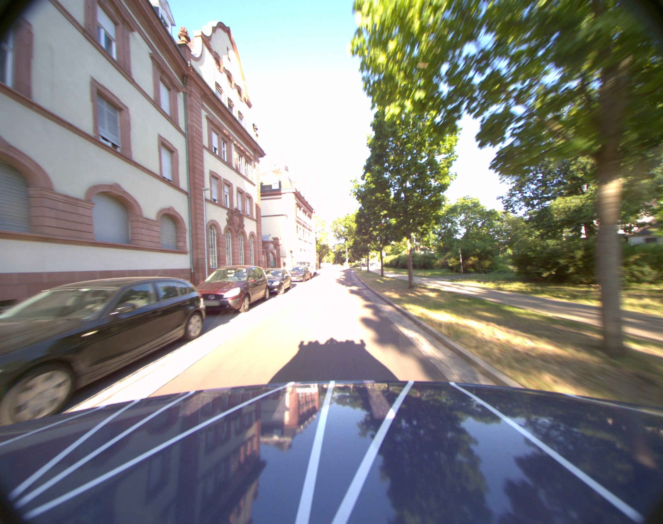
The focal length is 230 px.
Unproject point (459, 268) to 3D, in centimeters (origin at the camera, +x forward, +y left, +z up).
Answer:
(1792, -975, -30)

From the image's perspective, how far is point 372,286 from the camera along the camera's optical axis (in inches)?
616

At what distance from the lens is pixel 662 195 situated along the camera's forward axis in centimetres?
546

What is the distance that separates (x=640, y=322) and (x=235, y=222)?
77.4 feet

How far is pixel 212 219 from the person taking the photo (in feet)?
60.6

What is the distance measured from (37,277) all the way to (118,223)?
4392mm

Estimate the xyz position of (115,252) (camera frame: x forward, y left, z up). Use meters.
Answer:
(10.14, 9.45, 0.52)

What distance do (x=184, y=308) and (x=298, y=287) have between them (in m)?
12.9

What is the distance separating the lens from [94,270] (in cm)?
912

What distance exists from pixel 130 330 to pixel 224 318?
14.3ft

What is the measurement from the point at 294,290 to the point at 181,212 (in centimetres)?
908

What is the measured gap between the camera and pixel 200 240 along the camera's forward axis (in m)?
16.8

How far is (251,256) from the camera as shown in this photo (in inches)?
1034

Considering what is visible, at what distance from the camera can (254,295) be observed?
8.75 m

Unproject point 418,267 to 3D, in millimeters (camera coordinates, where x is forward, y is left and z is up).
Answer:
(28120, -10317, -317)

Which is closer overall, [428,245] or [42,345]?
[42,345]

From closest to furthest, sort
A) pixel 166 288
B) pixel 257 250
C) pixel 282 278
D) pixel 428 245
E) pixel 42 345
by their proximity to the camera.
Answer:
pixel 42 345, pixel 166 288, pixel 282 278, pixel 257 250, pixel 428 245

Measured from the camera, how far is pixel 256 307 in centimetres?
970

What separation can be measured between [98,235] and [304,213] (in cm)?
4231

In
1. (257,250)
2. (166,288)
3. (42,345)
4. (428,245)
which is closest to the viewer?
(42,345)

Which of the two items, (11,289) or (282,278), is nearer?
(11,289)

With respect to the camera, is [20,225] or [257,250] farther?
[257,250]

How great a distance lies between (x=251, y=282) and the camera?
8653 mm
